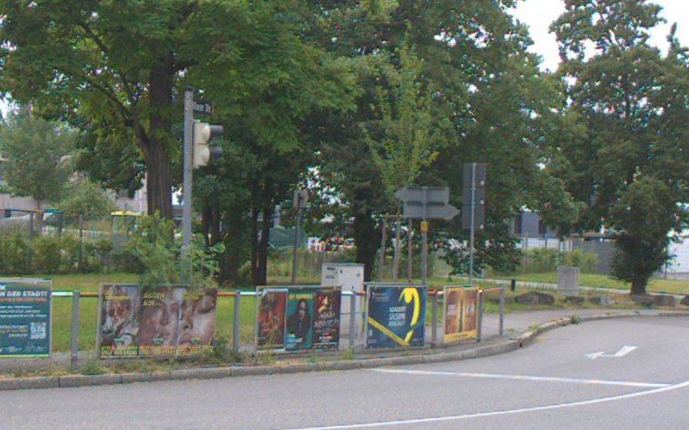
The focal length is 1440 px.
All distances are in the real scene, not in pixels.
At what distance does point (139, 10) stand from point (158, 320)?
6.13 m

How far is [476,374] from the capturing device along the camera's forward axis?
19643 millimetres

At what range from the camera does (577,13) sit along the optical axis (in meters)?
58.3

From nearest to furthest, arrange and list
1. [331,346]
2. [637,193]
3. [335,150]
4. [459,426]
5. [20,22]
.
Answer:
[459,426] → [331,346] → [20,22] → [335,150] → [637,193]

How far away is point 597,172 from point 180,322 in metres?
38.5

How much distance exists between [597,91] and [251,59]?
34078 millimetres

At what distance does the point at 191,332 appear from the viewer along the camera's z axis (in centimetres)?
1870

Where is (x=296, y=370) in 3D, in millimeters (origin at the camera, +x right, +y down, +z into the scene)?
(-648, 1996, 19383)

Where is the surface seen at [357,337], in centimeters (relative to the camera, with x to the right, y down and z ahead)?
(19, 171, 2125)

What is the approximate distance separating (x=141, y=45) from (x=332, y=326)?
654cm

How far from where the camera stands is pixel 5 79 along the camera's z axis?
25398mm

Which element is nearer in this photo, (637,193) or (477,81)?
(477,81)

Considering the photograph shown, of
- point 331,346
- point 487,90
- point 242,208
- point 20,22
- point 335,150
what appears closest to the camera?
point 331,346

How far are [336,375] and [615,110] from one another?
41.5 meters

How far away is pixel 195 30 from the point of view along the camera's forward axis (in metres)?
23.4

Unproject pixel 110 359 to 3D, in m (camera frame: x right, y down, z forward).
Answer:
(-3.04, 1.80, 18.53)

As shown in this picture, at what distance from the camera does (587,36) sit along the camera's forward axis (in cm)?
5894

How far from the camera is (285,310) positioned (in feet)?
65.4

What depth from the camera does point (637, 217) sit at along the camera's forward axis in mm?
54234

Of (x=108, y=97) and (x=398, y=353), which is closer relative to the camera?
(x=398, y=353)

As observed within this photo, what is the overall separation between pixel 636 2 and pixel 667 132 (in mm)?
5359

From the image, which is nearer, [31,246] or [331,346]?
[331,346]

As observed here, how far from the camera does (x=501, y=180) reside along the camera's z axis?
44.1 metres
